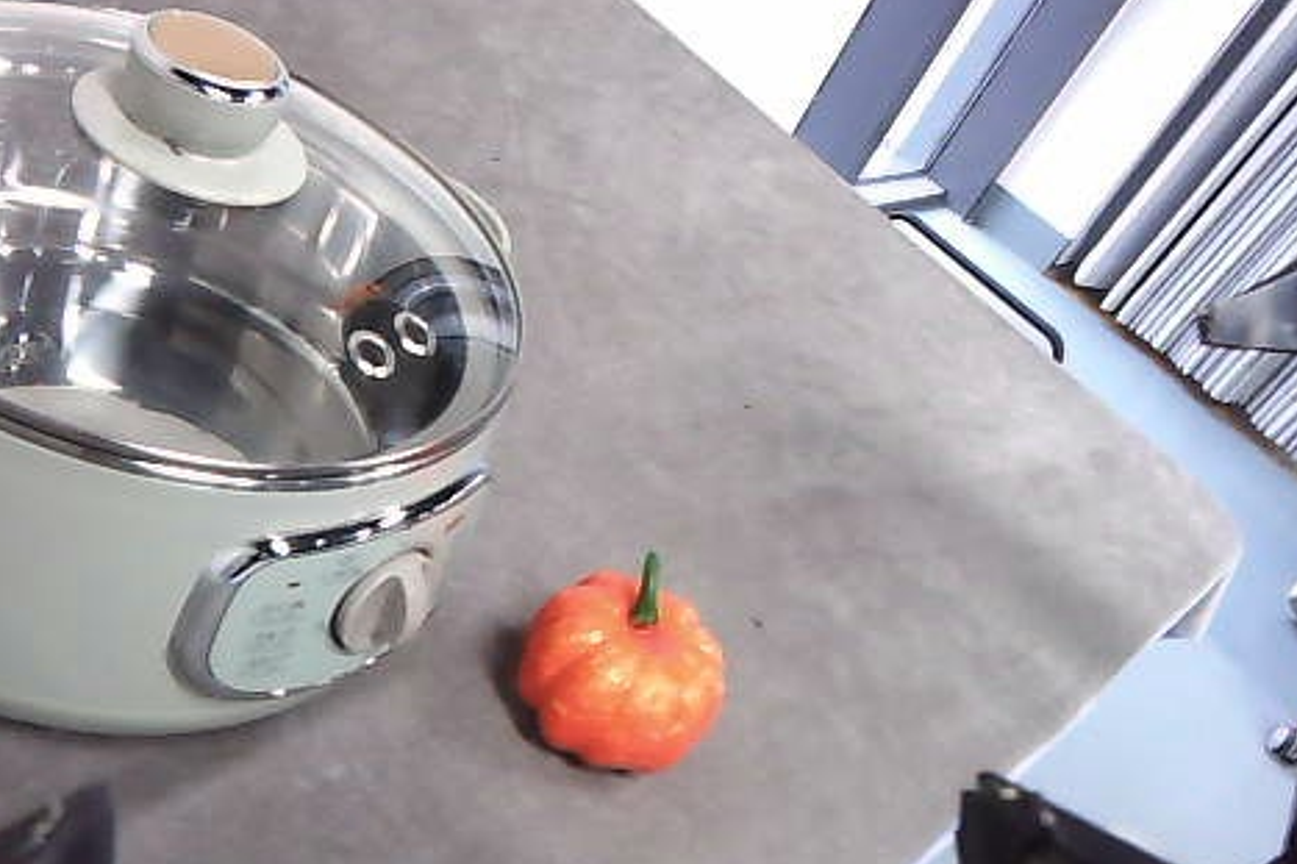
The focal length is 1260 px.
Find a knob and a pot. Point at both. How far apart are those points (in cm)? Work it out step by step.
Knob: pixel (390, 604), depth ~ 39.7 cm
Pot: pixel (106, 395), depth ~ 51.0 cm
Difference across the image ~ 15.1 cm
Depth difference = 51.0 - 39.7 = 11.3 cm
Total distance = sqrt(difference across the image**2 + depth difference**2) = sqrt(15.1**2 + 11.3**2) = 18.9 cm
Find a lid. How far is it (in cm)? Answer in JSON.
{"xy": [173, 312], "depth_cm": 48.5}
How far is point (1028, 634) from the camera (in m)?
0.706
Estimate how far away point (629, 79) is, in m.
1.054
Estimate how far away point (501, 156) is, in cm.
85.2
